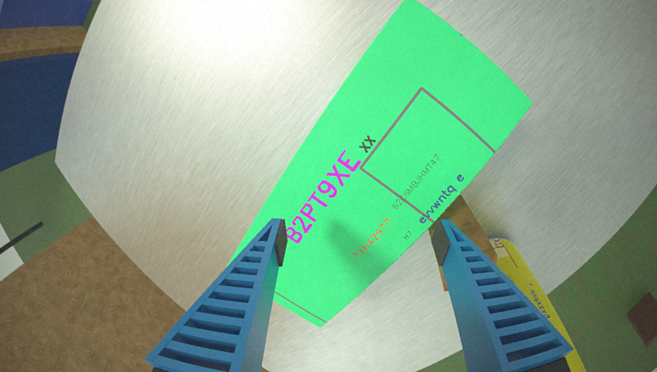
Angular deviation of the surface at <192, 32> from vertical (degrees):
90°
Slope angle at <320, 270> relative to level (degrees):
0°
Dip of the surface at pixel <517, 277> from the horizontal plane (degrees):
90°
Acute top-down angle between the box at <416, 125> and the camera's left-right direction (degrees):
56°
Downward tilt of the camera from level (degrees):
66°
